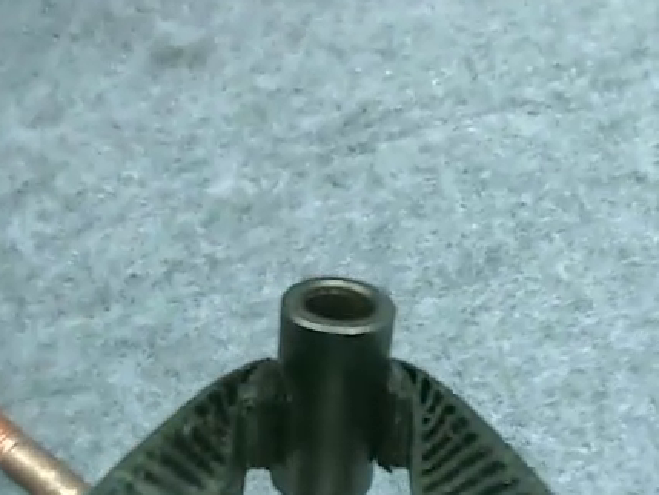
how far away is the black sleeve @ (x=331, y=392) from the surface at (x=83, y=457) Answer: 0.099 m
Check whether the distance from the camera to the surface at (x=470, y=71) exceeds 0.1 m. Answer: yes
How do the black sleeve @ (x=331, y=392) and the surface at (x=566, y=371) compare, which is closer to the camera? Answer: the black sleeve @ (x=331, y=392)
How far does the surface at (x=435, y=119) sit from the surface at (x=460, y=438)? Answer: 0.106 m
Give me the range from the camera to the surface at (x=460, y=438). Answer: 0.102 m
